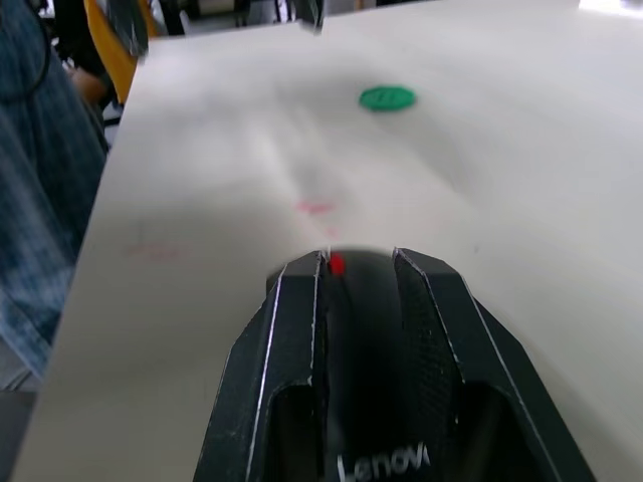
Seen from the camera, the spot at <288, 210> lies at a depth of twenty-two centimetres.
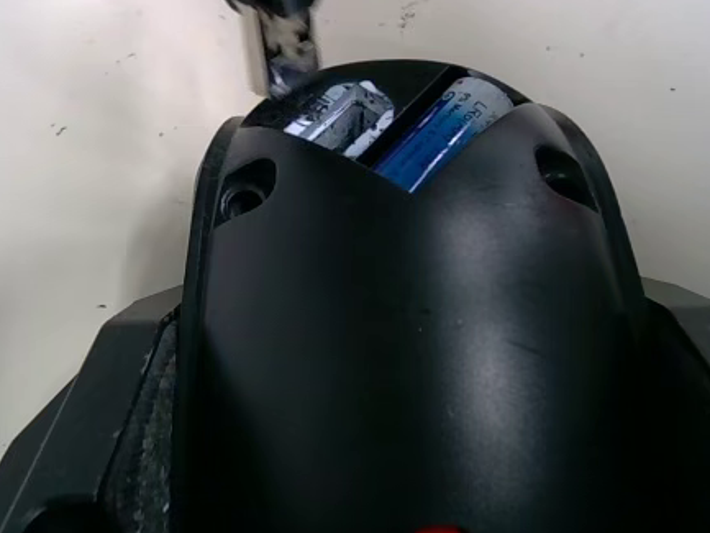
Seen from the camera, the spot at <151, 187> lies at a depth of twelve centimetres.
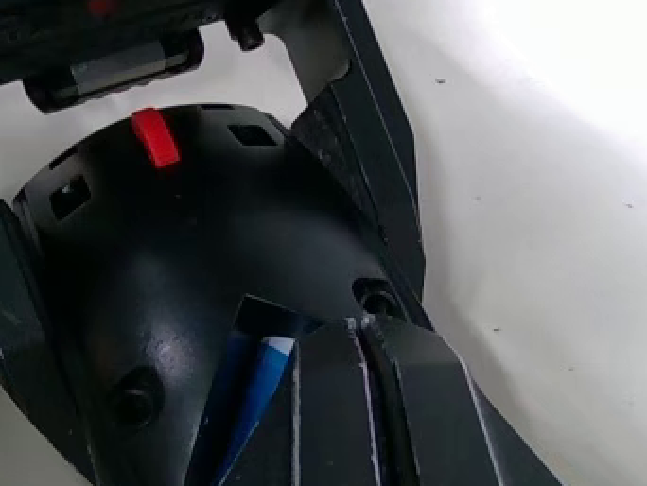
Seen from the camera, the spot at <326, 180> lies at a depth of fourteen centimetres.
